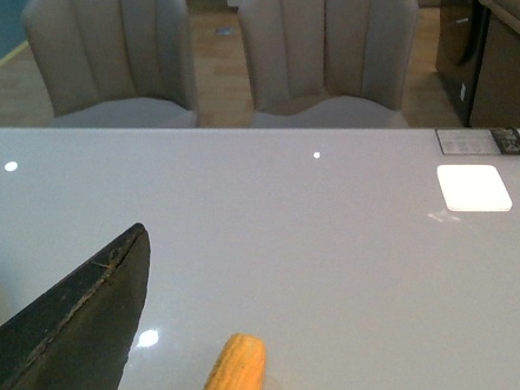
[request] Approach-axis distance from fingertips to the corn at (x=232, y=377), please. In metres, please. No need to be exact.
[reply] 0.16
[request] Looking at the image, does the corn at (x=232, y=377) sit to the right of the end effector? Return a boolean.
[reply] False
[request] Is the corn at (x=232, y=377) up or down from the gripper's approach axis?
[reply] down
